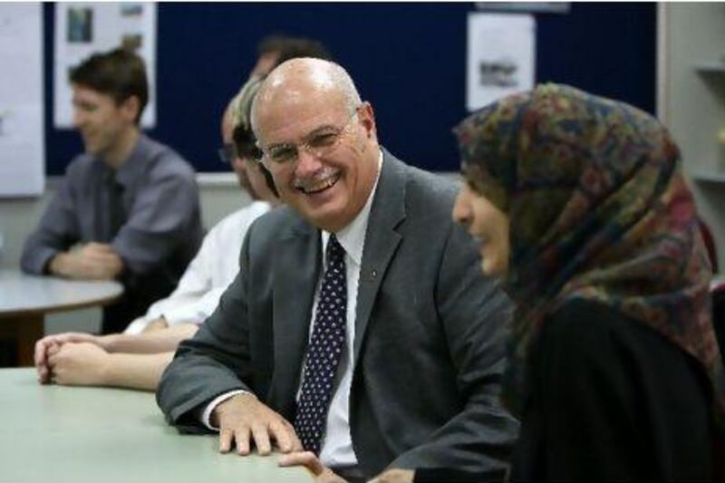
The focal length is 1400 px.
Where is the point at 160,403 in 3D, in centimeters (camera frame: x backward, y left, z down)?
(-247, 36, 29)

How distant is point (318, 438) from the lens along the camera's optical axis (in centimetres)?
239

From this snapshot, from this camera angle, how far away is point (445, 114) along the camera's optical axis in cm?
566

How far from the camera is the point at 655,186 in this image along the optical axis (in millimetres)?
1575

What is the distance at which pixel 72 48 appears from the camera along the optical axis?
5.35 meters

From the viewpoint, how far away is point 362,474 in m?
2.34

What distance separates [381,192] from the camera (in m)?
2.39

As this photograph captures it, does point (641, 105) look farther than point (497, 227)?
Yes

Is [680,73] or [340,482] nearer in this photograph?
[340,482]

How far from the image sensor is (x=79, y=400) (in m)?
2.63

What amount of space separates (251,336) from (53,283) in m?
2.37

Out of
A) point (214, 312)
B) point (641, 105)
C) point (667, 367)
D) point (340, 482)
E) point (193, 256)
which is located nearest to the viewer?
point (667, 367)

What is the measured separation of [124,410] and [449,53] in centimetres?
336

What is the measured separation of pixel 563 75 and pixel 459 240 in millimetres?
3590

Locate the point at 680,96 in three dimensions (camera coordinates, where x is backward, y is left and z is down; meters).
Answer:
(-5.79, -1.32, -0.60)

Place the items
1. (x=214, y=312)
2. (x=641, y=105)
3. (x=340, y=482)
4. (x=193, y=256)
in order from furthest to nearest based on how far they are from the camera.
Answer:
(x=641, y=105)
(x=193, y=256)
(x=214, y=312)
(x=340, y=482)

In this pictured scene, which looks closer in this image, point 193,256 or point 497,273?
point 497,273

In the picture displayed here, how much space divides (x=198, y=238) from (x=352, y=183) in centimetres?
266

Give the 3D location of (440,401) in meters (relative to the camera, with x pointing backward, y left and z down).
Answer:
(-2.31, -0.13, 0.27)

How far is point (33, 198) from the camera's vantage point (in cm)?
536

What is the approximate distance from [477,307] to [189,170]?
9.40 feet

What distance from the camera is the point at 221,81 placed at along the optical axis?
17.9 ft

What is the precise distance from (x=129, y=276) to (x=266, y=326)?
8.05ft
